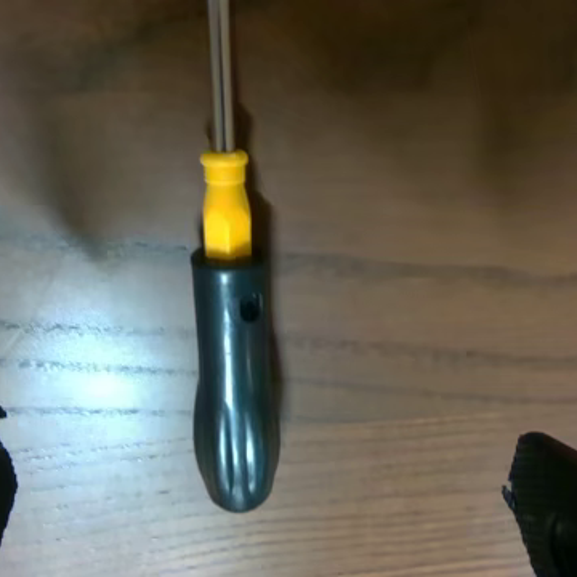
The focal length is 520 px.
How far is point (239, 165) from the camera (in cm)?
11.2
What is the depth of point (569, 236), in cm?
14.0
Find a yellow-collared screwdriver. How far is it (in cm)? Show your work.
Location: (234, 409)
Edge pixels: (193, 256), (261, 255)
Size in the image = √((261 - 193)² + (256 - 255)²) = 68 px
Physical size ≈ 1.6 cm
Depth = focal length × physical size / size in the image = 520 × 1.6 / 68 = 12.2 cm
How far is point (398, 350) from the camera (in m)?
0.150
